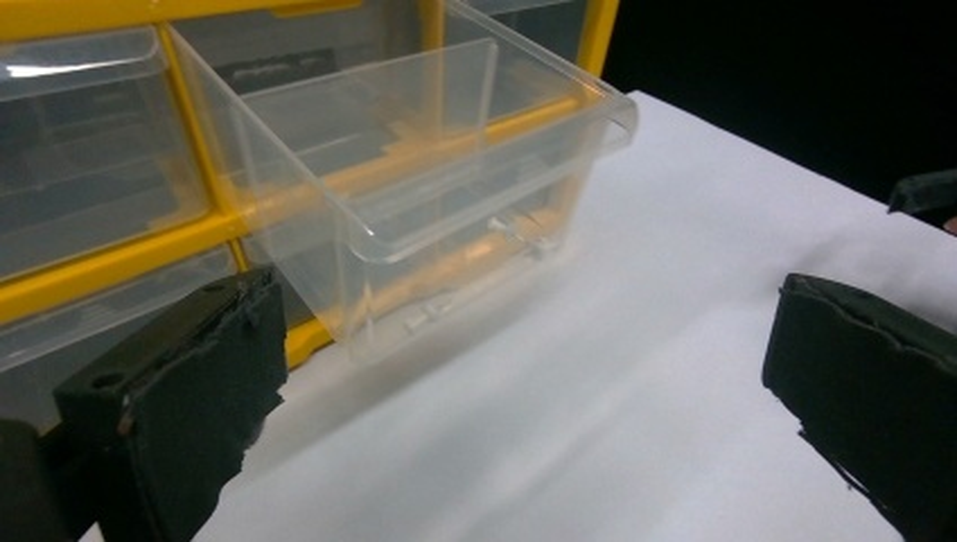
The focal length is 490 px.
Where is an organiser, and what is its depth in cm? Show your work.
Pixel: (100, 186)
Edges: (45, 39), (105, 247)
Size in the image = sqrt((105 - 45)**2 + (247 - 39)**2) = 216 px
Physical size ~ 8.1 cm
Depth = focal length * physical size / size in the image = 490 * 8.1 / 216 = 18.4 cm
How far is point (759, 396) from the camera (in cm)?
32.2
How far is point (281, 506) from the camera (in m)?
0.248
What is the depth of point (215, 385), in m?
0.067
